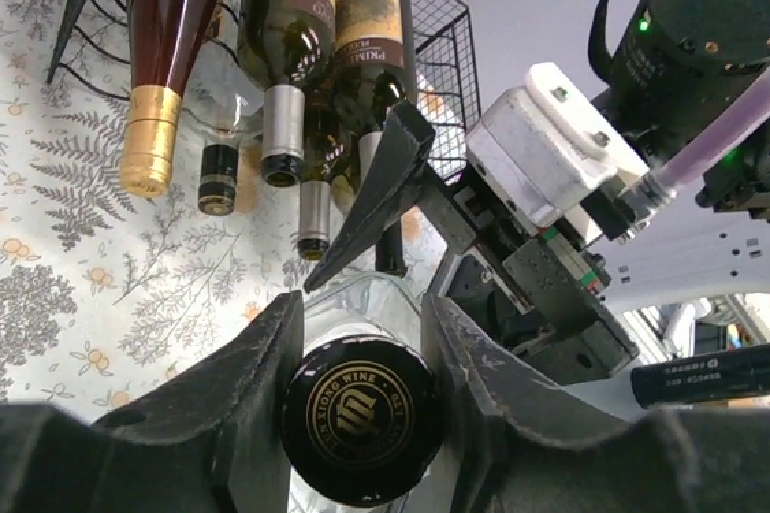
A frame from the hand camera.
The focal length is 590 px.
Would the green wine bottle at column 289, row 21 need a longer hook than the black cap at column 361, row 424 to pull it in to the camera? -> yes
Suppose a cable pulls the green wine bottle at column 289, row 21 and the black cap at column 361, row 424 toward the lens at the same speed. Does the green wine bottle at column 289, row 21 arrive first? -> no
